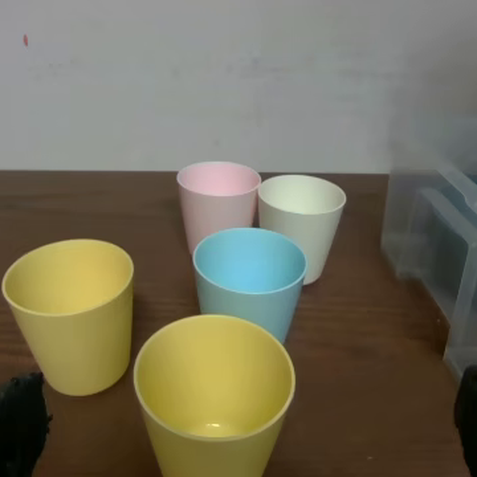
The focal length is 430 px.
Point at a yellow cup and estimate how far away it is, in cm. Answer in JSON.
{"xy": [68, 285], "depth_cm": 29.3}
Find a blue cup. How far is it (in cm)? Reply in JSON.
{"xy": [249, 264], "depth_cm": 32.2}
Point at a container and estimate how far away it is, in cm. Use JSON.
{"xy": [476, 224], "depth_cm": 29.5}
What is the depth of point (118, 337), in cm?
27.2
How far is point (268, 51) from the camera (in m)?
0.520
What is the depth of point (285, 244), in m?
0.304
